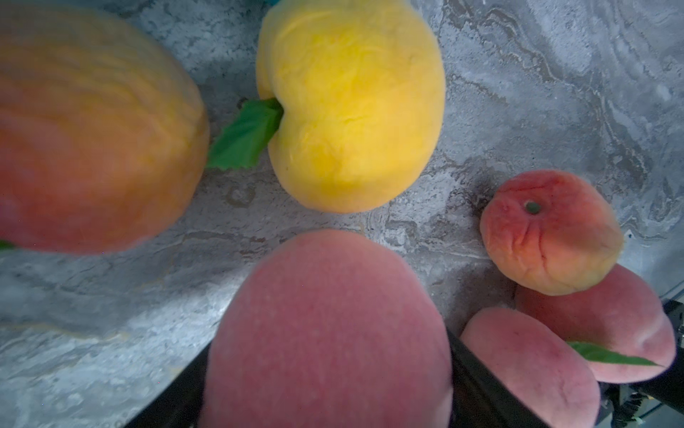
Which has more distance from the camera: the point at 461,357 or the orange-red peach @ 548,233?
orange-red peach @ 548,233

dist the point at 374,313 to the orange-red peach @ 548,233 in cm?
12.9

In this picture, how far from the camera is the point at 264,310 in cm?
6.7

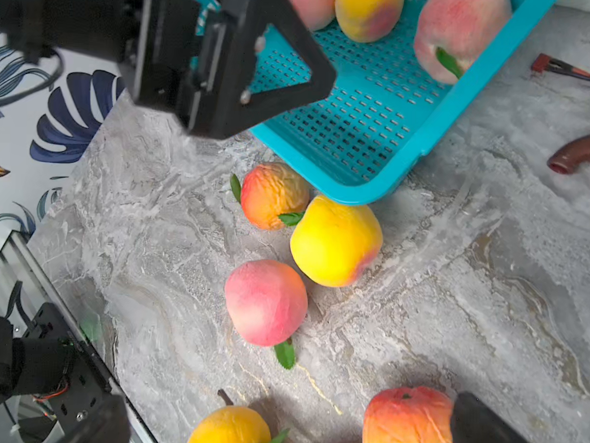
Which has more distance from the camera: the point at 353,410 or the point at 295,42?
point at 353,410

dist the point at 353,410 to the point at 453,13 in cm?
32.7

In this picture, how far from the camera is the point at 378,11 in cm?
34.9

